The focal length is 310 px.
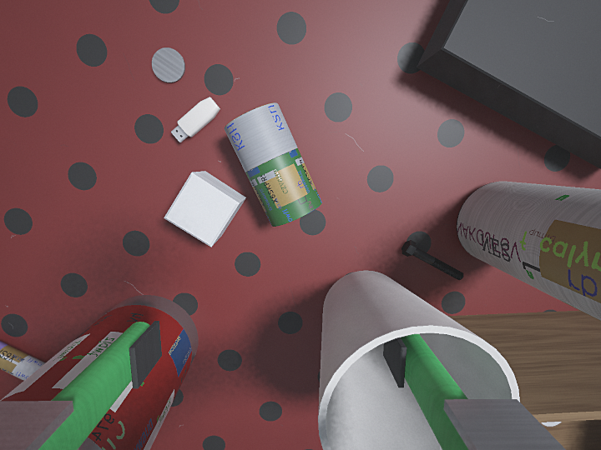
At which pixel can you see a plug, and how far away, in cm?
(195,119), 17.9 cm

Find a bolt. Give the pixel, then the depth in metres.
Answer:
(430, 259), 0.201 metres

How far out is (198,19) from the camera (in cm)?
17.6

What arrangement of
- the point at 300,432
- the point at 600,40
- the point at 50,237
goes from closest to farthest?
the point at 600,40 < the point at 50,237 < the point at 300,432

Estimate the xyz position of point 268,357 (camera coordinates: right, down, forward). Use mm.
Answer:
(-23, 95, 220)

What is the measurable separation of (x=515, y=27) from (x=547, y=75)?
0.030 m

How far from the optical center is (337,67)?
183 mm

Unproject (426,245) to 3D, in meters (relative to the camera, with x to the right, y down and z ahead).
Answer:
(0.085, 0.014, 0.207)

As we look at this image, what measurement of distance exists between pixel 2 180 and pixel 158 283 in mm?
112

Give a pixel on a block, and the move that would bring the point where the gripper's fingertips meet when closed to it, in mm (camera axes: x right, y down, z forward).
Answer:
(204,207), offset (-39, -62, 25)

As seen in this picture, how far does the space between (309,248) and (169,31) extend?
15.3cm

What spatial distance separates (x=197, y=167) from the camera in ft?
0.629

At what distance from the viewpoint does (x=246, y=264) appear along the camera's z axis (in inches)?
8.09

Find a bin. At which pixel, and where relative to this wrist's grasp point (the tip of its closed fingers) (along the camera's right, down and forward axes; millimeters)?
(551, 368), offset (144, 23, 20)

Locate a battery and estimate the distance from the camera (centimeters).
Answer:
[273,164], 16.1 centimeters

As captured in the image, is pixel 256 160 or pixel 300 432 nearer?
pixel 256 160

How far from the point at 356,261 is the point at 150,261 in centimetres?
13.7

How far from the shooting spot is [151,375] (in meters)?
0.152

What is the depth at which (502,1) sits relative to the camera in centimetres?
15.0

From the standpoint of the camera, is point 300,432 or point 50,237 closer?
point 50,237

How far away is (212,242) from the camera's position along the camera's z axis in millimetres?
172

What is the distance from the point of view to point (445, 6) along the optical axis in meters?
0.179

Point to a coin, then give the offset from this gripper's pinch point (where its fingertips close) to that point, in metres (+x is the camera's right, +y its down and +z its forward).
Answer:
[168,65], offset (-0.064, -0.144, 0.036)
